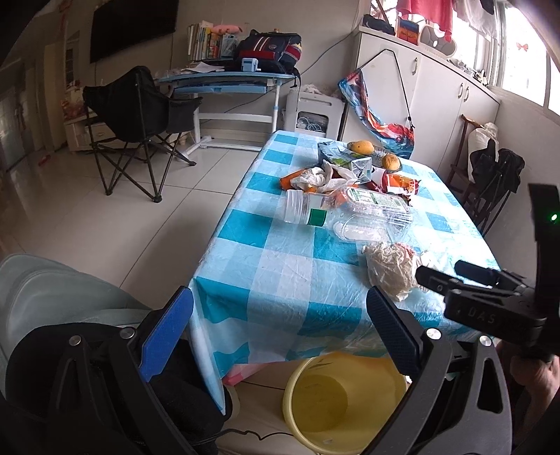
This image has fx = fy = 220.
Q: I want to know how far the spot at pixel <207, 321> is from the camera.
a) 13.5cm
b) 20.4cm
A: b)
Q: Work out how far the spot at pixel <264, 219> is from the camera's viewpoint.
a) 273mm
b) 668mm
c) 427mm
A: a)
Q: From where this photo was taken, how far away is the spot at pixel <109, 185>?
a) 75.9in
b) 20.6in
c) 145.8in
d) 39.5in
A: d)
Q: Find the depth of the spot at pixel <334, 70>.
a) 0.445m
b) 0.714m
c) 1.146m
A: c)
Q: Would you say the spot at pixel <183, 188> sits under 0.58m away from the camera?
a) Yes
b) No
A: b)
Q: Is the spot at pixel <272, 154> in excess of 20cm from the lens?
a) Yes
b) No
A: a)
